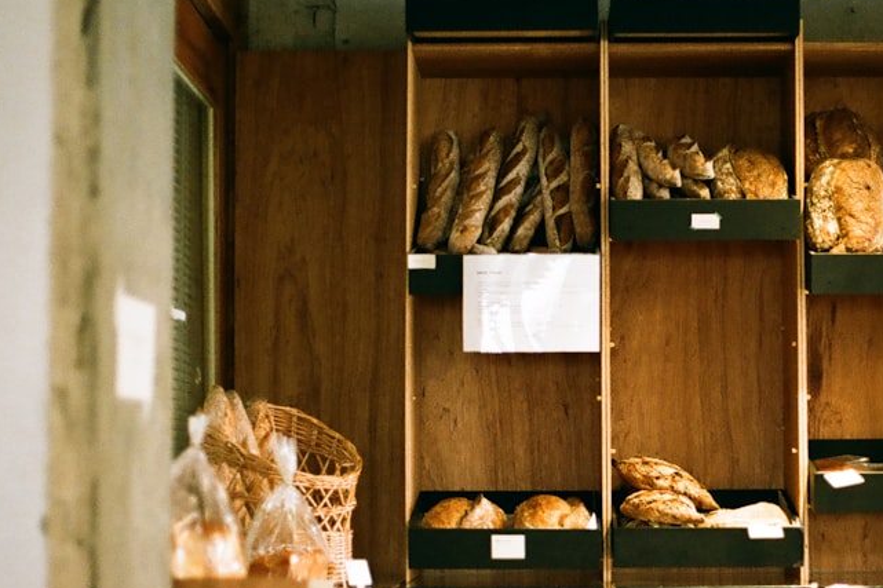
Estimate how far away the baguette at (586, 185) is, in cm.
327.1
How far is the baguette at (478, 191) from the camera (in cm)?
324.6
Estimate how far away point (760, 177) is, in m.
3.234
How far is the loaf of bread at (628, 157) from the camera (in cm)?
319.7
